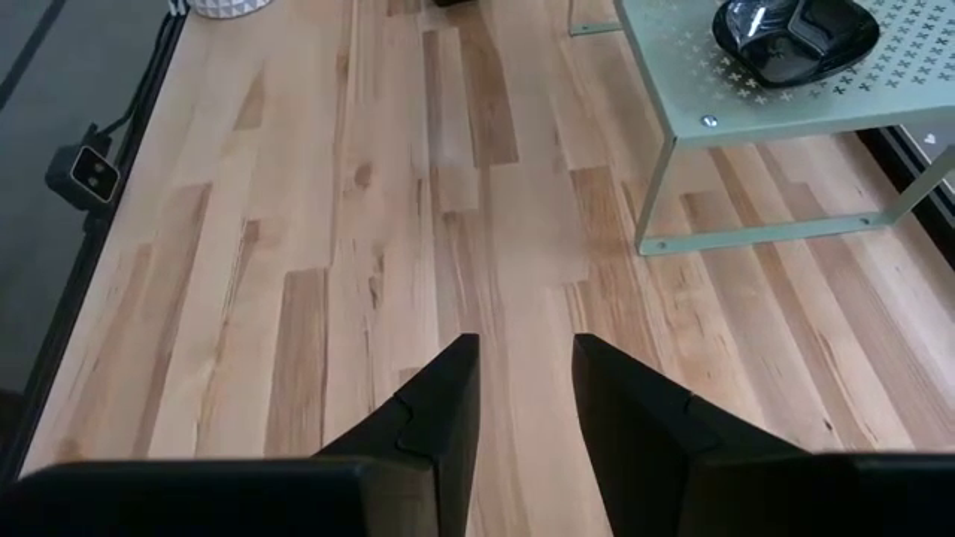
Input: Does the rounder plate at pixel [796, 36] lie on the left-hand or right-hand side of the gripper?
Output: Right
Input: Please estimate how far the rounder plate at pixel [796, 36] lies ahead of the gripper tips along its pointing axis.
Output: Around 0.224 meters
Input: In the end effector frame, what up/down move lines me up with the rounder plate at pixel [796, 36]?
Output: Up: 0.085 meters
